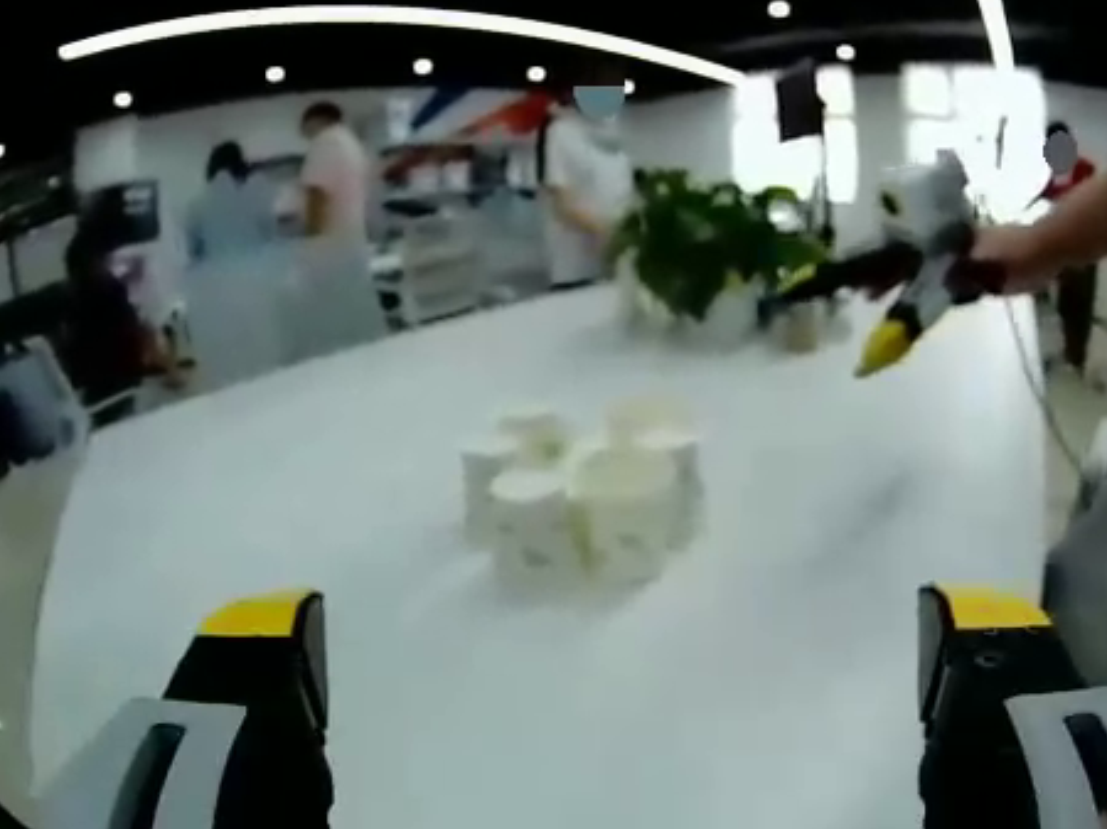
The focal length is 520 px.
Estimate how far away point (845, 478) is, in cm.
48.7
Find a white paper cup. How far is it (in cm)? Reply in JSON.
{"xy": [530, 510], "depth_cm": 34.5}
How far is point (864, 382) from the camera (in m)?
0.723
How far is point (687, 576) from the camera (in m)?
0.378
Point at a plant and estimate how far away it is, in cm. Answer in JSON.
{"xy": [699, 239], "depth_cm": 80.3}
